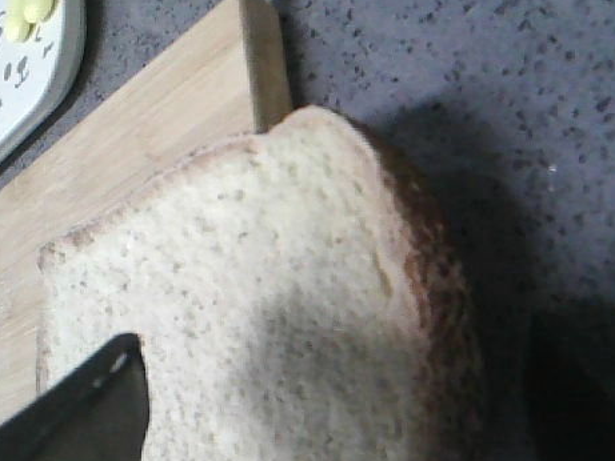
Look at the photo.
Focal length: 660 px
1. I want to know how far the point at column 267, row 64 is from the camera.
A) 19.0 cm B) 32.6 cm C) 55.9 cm
A
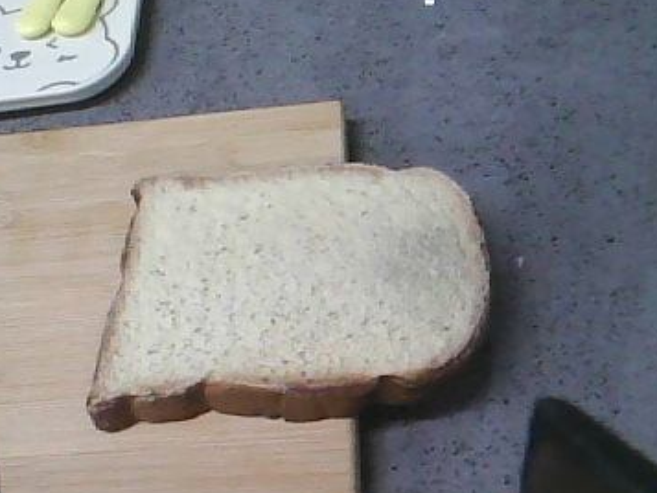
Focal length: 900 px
2. I want to know how far the point at column 81, row 206 is from the camera.
A) 81.8 cm B) 39.0 cm C) 171.4 cm D) 18.6 cm
B
